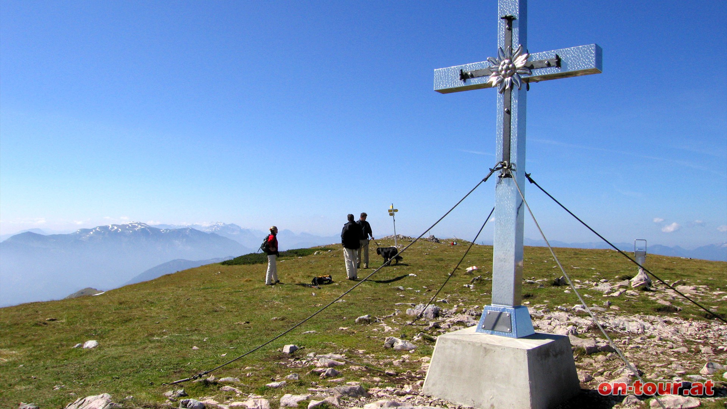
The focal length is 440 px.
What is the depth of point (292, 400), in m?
4.67
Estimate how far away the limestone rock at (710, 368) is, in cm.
550.4
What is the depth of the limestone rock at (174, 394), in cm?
496.9
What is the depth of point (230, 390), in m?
5.16
